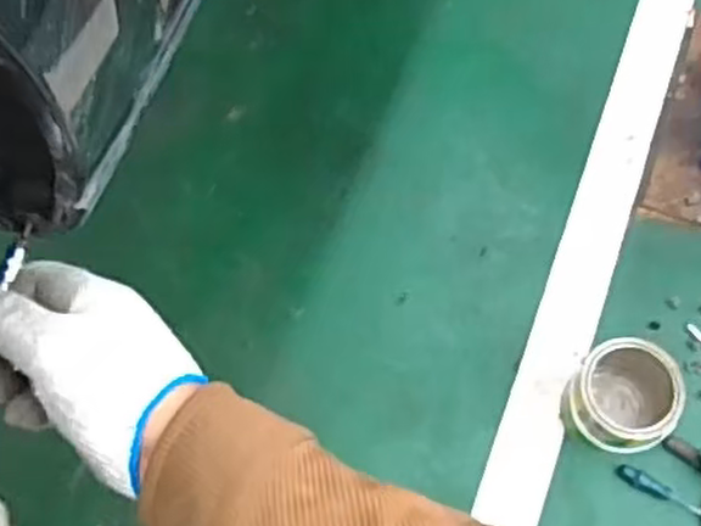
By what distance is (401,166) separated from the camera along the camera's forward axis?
1.67 m

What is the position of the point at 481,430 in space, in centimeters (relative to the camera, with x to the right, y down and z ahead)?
(22.1, 28.3, 151.1)

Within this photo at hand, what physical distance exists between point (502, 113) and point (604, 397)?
22.36 inches

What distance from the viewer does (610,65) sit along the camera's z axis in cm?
179.9

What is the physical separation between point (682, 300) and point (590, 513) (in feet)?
1.39

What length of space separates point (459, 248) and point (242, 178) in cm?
43.7

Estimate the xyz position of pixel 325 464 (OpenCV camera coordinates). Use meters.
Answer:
(-0.012, 0.096, 0.426)

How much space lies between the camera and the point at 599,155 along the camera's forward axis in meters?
1.73

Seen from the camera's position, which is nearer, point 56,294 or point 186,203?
point 56,294

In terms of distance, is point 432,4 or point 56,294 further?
point 432,4

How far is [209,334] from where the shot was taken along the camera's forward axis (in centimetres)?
159.8

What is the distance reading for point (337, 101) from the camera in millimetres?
1732

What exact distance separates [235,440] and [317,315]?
3.901ft

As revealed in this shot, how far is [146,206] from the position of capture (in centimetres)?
169.1

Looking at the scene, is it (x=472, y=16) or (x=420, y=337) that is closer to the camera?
(x=420, y=337)

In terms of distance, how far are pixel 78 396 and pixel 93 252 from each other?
1259 millimetres

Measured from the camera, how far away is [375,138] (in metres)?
1.69

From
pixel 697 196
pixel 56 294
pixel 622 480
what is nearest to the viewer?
pixel 56 294

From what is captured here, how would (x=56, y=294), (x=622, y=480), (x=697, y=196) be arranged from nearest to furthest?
(x=56, y=294)
(x=622, y=480)
(x=697, y=196)

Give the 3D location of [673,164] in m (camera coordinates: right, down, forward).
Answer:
(0.612, -0.185, 1.692)

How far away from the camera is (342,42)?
1753 mm

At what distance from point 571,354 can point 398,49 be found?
667mm

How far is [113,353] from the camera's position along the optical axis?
44.1 cm
